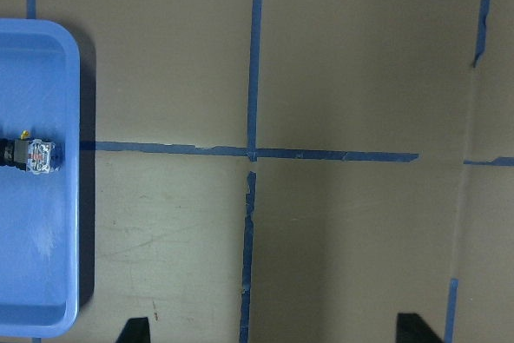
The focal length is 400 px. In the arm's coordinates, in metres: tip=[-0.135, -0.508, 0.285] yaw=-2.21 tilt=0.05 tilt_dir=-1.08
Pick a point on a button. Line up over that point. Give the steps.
Button: pixel (15, 152)
Spot straight below the gripper: (247, 212)
Offset right in the image ~ -0.236 m
Offset up in the image ~ 0.071 m
Image right, in the arm's axes = (cos(yaw), sin(yaw)) = (cos(-2.21), sin(-2.21)) = (-0.597, -0.803)
Image up, in the arm's axes = (-sin(yaw), cos(yaw)) = (0.803, -0.597)
Move = offset right * image right + offset up * image up = -0.236 * (-0.597, -0.803) + 0.071 * (0.803, -0.597) = (0.198, 0.147) m
New position = tip + move = (-0.135, -0.508) + (0.198, 0.147) = (0.063, -0.361) m
Length of the move = sqrt(0.198**2 + 0.147**2) = 0.247 m
Already lined up (within 0.02 m)? 0.247 >= 0.02, so no
